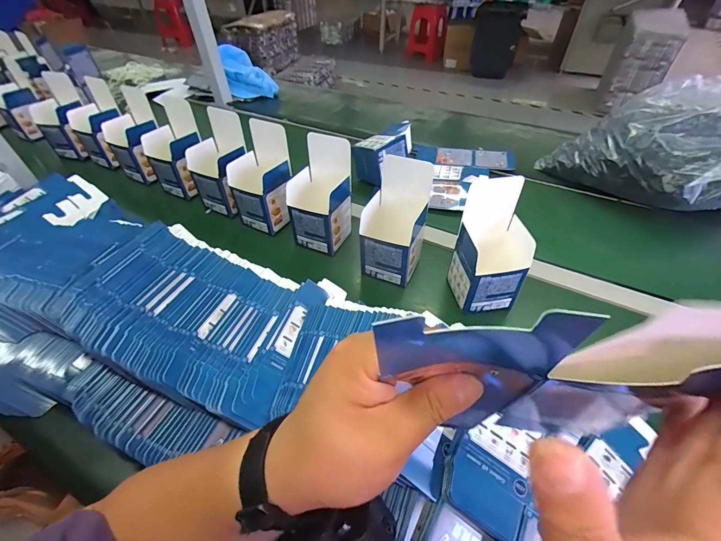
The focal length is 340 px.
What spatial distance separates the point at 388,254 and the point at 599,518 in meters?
0.431

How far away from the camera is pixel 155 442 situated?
1.144ft

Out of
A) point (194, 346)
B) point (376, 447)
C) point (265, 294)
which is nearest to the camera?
point (376, 447)

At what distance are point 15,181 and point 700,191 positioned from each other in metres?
1.272

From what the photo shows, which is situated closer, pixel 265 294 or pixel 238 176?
pixel 265 294

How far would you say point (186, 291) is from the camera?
40.2 cm

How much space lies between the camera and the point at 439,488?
0.320 metres

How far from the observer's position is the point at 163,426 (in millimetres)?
358

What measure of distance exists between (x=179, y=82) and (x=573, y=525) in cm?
141.9

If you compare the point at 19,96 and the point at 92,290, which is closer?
the point at 92,290

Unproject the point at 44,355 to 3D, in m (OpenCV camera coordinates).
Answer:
(-0.396, 0.106, 0.423)

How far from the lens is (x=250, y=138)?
2.126ft

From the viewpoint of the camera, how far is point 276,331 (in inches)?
15.67

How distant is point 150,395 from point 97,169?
77.5cm

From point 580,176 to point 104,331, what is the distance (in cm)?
86.9

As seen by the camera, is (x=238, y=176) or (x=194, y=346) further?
(x=238, y=176)

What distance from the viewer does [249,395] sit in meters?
0.352

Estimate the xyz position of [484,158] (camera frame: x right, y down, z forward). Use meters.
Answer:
(0.299, -0.270, 0.810)

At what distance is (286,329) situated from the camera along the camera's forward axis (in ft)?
1.322

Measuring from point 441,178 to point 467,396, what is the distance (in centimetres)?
62.4

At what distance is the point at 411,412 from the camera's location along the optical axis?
170 millimetres

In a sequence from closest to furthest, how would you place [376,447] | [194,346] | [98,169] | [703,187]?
[376,447] → [194,346] → [703,187] → [98,169]

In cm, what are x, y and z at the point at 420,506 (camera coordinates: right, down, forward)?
(5.6, 22.2, 31.6)
